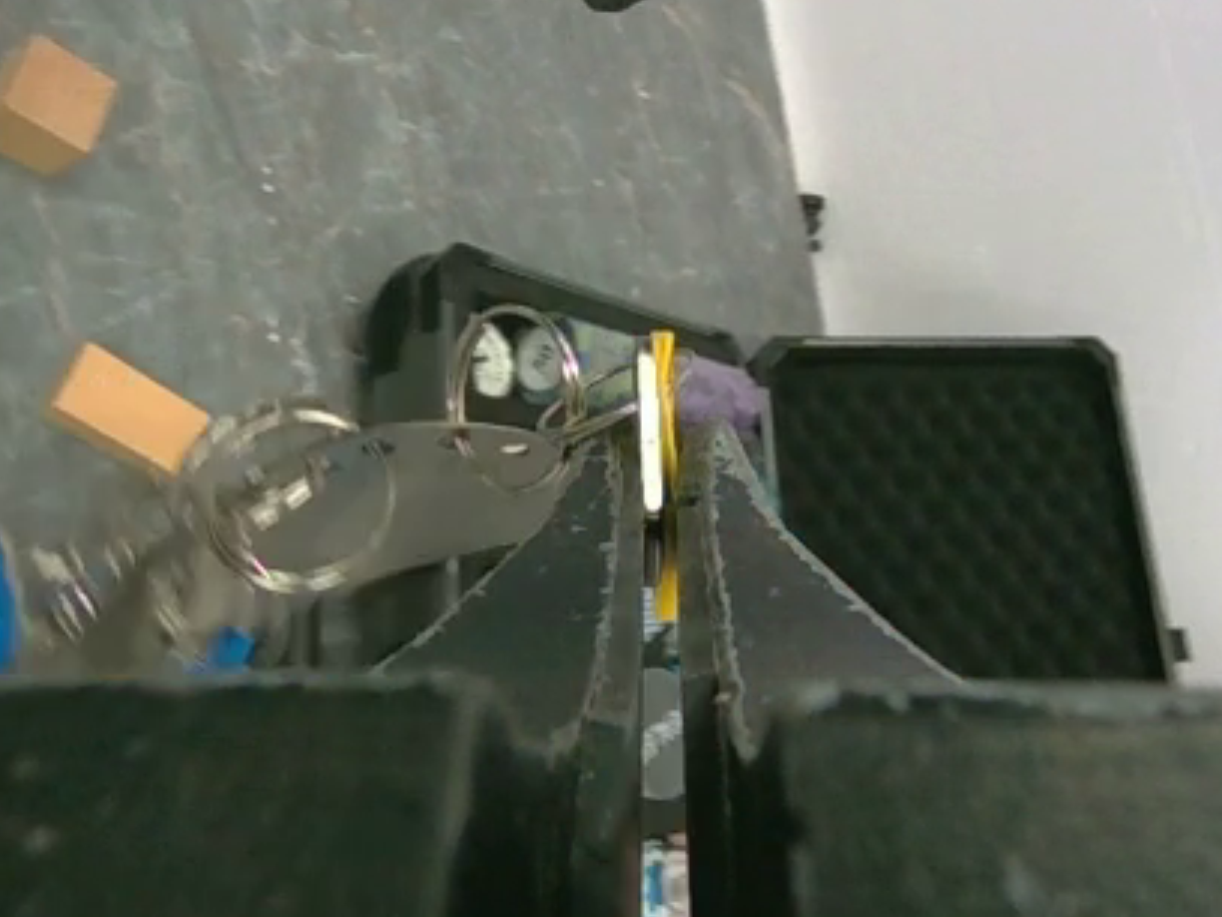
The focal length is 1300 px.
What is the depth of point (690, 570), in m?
0.098
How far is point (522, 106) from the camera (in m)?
0.641
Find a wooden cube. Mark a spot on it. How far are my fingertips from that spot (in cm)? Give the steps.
Where the fingertips would meet: at (665, 441), depth ≈ 15.0 cm
Wooden cube: at (46, 103), depth ≈ 41.1 cm
Ahead = object depth − fingertip depth = 41.1 − 15.0 = 26.1 cm
Right of the fingertips ≈ -20.0 cm
Down from the fingertips ≈ -7.8 cm
Total distance = √(ahead² + right² + down²) = √(26.1² + (-20.0)² + (-7.8)²) = 33.8 cm
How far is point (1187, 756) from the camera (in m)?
0.032
